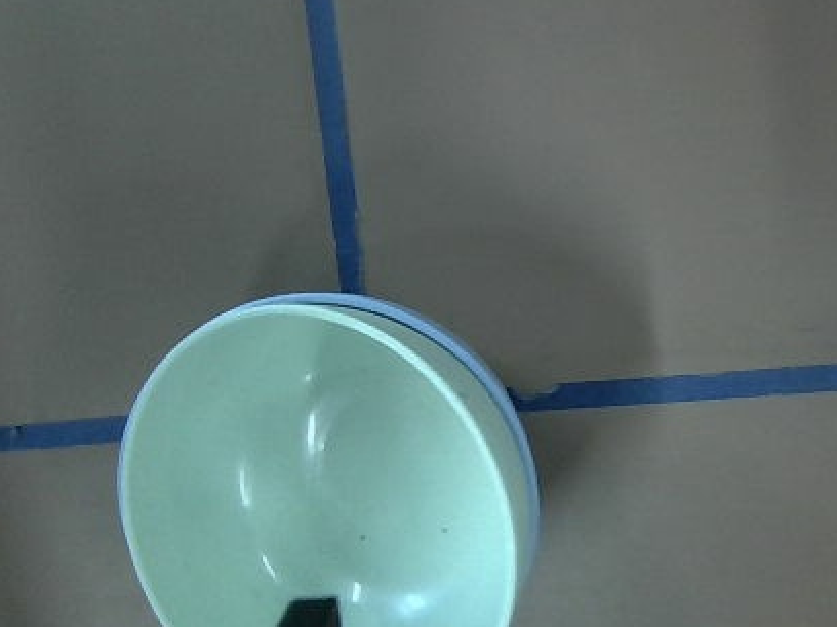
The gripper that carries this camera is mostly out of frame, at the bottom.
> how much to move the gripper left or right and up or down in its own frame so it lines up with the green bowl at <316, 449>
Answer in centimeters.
Left 11cm, then down 4cm
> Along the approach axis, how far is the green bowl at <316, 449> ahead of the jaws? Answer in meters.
0.21m
